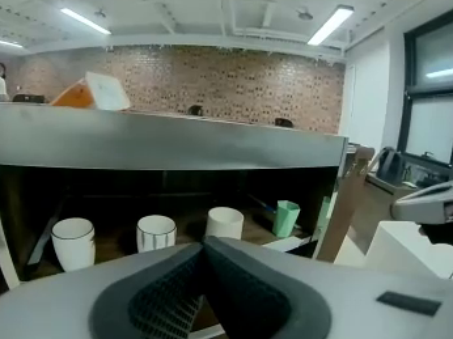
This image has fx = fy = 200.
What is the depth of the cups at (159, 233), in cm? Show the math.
Actual size: about 7.3 cm
Endpoints: (136, 233), (176, 233)
Size in the image = 176 - 136 = 40 px
Distance from the camera = focal length * actual size / size in the image = 200 * 7.3 / 40 = 36.5 cm
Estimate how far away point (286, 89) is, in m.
3.477
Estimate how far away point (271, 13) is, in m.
2.520
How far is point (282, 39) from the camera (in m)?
3.235
